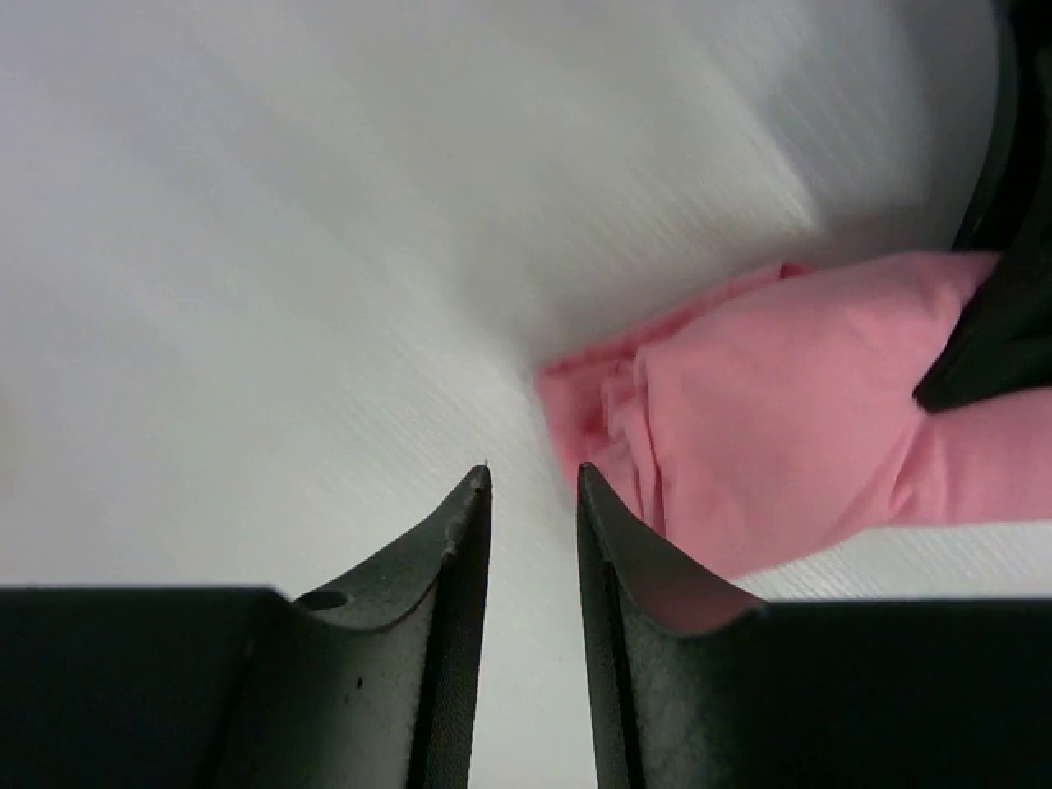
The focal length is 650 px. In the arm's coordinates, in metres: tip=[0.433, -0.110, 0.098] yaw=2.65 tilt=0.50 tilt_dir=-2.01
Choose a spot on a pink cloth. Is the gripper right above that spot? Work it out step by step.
Pink cloth: pixel (753, 423)
Going straight down, the gripper lands at: (537, 357)
Offset right in the picture: about 0.065 m
Offset up in the picture: about -0.006 m
Picture right, in the arm's axes = (cos(yaw), sin(yaw)) = (cos(2.65), sin(2.65)) = (-0.882, 0.472)
Picture up, in the arm's axes = (-sin(yaw), cos(yaw)) = (-0.472, -0.882)
Move = offset right * picture right + offset up * picture up = 0.065 * (-0.882, 0.472) + (-0.006) * (-0.472, -0.882) = (-0.054, 0.036) m
Goal = tip + move = (0.433, -0.110) + (-0.054, 0.036) = (0.379, -0.074) m
Distance to move = sqrt((-0.054)^2 + 0.036^2) = 0.065 m
Lined up (within 0.02 m)? 0.065 >= 0.02, so no
